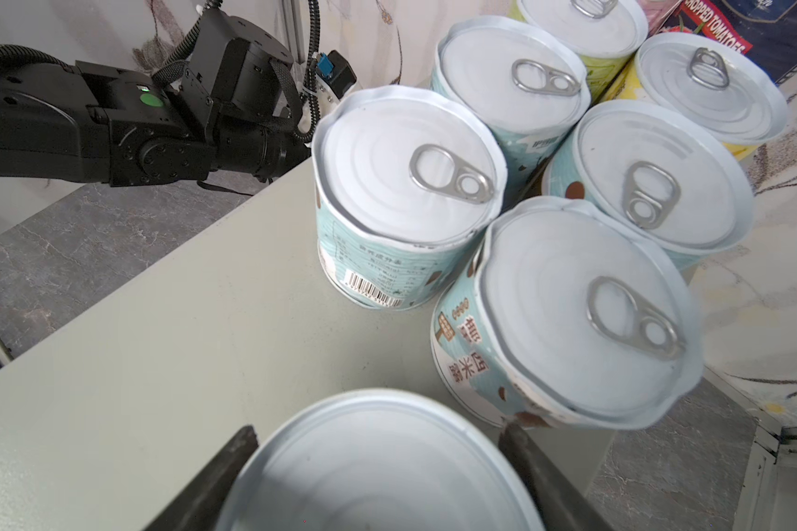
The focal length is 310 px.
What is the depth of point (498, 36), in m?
0.157
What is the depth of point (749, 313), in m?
0.476
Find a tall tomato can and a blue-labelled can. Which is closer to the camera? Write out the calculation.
Tall tomato can: pixel (740, 24), depth ≈ 16.5 cm
Blue-labelled can: pixel (408, 192), depth ≈ 11.3 cm
Comparison: 11.3 < 16.5
Answer: blue-labelled can
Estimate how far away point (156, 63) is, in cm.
57.5
